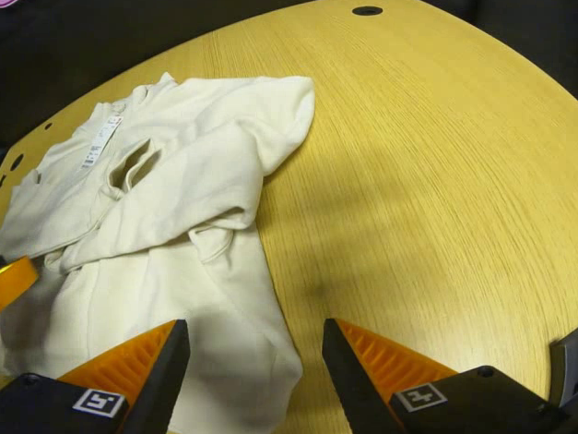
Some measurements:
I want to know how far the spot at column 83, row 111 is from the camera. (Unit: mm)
It's roughly 478 millimetres from the lens.
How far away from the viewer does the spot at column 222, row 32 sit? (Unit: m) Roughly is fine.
Its depth is about 0.48 metres.
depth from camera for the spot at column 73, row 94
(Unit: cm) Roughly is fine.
That's 50 centimetres.
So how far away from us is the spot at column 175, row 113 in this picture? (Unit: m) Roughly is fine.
0.35 metres or so.
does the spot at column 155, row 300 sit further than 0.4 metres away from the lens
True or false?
false
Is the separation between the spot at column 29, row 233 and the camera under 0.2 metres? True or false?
false
